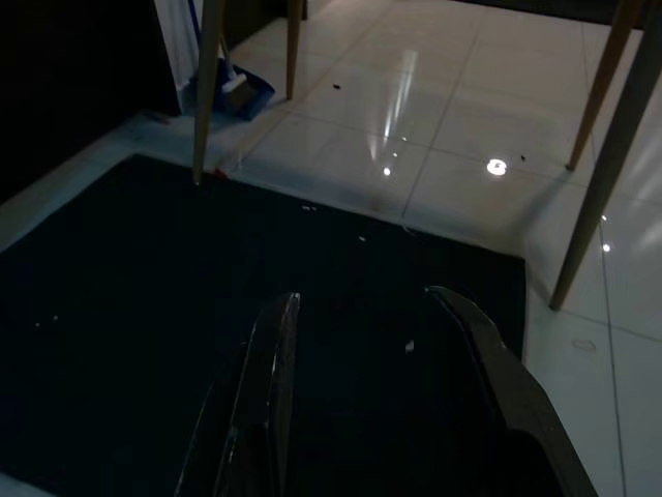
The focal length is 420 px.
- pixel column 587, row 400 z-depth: 88.6 cm
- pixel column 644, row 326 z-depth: 101.8 cm
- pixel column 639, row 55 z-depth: 72.0 cm
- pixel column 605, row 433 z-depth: 84.0 cm
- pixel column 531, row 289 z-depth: 108.4 cm
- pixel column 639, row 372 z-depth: 93.5 cm
